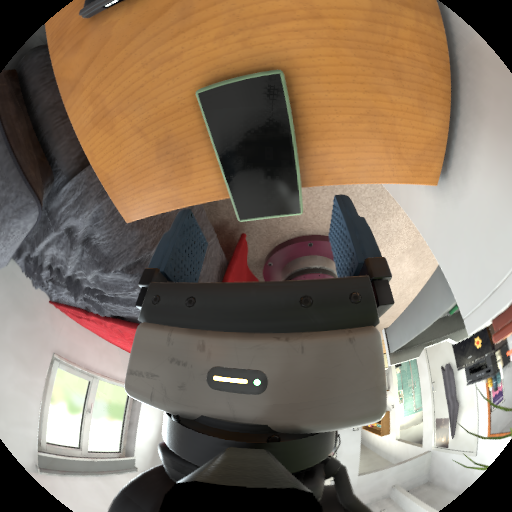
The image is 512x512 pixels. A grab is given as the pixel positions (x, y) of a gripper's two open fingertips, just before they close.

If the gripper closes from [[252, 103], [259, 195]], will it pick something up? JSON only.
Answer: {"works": false, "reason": "too_narrow"}

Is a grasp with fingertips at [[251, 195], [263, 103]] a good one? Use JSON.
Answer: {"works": false, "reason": "too_narrow"}

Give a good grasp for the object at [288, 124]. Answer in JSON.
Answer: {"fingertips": [[209, 163], [308, 146]]}

